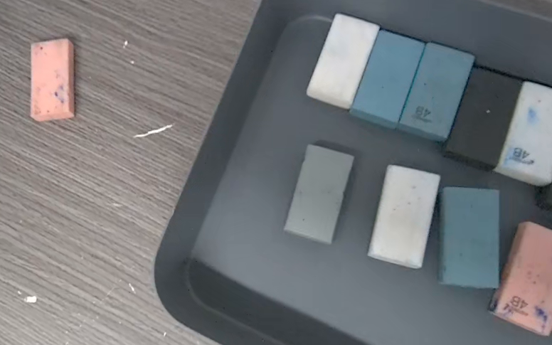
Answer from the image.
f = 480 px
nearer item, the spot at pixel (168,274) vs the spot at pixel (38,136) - The spot at pixel (168,274).
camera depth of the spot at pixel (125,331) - 25.4 centimetres.
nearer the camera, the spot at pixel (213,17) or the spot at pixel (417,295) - The spot at pixel (417,295).
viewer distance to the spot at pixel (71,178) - 27.6 centimetres.
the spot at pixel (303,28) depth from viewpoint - 28.8 centimetres.
